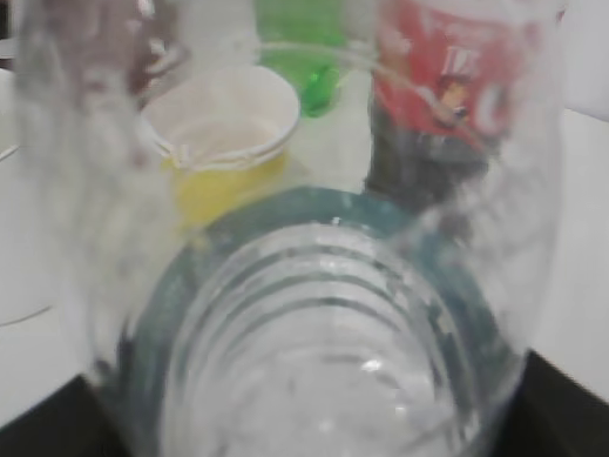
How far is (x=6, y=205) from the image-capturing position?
235 mm

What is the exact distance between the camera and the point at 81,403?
0.263ft

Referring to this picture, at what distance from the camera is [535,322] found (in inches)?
9.85

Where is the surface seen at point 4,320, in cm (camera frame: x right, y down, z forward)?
(-13.0, 3.9, 25.6)

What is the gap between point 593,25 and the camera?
326 millimetres

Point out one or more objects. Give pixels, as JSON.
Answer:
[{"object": "uncapped bottle", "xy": [308, 309]}]

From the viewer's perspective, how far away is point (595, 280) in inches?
10.24

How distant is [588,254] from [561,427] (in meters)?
0.224

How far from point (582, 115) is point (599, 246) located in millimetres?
106

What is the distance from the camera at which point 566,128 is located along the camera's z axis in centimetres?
33.4

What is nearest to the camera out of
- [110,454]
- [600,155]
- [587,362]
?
[110,454]

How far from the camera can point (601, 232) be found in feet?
0.919

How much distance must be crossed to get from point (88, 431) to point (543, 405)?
2.32 inches

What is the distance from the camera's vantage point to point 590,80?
0.348 meters

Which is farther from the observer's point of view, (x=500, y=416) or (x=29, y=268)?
(x=29, y=268)

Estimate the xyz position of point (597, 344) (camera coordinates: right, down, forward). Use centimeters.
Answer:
(12.2, 4.8, 23.8)

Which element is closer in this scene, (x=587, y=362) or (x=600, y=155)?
(x=587, y=362)

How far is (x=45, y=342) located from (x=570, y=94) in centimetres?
32.8
